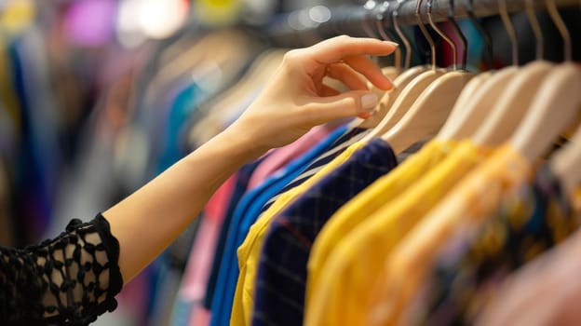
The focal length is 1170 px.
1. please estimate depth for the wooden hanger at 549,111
1.45m from the camera.
